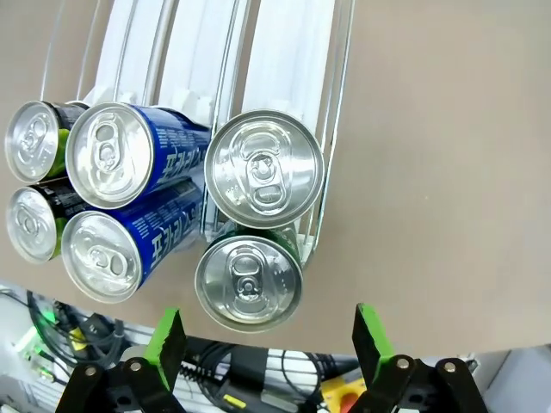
Give the depth of pixel (506, 206) relative to the camera.
A. 11 in
B. 16 in
A
how far away is pixel (347, 385) from the camera in this shot
A. 17 in
B. 10 in
A
How far do you reckon pixel (347, 385) is from pixel (389, 305)?
A. 14 in
B. 8 in
C. 24 in
B
Next: pixel (437, 114) or pixel (389, 305), which is closer to the camera?
A. pixel (389, 305)
B. pixel (437, 114)
B
What's the distance between pixel (353, 156) and pixel (224, 303)?
A. 14 in
B. 5 in
C. 7 in
D. 10 in
C
In this picture, how far from the camera is pixel (353, 156)?
A. 11 in
B. 5 in
A
